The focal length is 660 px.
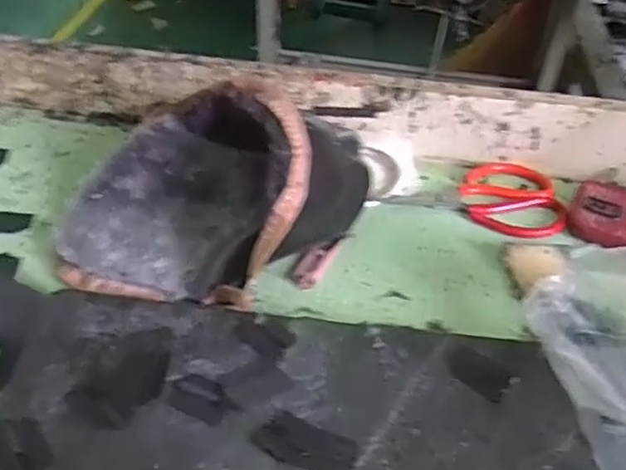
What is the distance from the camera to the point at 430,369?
1.486 ft

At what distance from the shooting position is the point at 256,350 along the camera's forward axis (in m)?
0.452

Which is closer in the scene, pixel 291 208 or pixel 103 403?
pixel 103 403

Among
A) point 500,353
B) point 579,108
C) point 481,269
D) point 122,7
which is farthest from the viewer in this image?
point 122,7

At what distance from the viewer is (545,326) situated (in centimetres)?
46.9

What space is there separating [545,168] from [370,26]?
2.192 m

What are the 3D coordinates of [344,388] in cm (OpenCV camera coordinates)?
(2.1, 10.2, 44.0)

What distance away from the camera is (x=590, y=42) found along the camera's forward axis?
2155 mm

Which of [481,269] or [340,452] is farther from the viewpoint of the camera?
[481,269]

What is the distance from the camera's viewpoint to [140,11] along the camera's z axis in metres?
2.697

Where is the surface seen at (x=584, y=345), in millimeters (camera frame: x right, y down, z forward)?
(186, 75, 453)

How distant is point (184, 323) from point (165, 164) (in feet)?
0.516

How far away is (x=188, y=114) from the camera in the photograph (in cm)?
52.7

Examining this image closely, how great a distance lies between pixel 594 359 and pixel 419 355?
4.49 inches

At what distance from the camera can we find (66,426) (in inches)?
15.85

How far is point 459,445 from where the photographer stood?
16.31 inches

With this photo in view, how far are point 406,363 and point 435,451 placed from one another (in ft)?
0.216

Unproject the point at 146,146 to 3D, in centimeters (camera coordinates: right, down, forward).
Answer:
(-14.1, -7.5, 56.1)

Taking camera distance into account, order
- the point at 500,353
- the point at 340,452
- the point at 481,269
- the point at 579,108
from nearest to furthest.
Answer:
the point at 340,452 < the point at 500,353 < the point at 481,269 < the point at 579,108

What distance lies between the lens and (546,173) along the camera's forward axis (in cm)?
65.5

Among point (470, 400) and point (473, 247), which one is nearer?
point (470, 400)

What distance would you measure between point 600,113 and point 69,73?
517 millimetres

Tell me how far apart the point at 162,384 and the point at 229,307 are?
7.8 cm
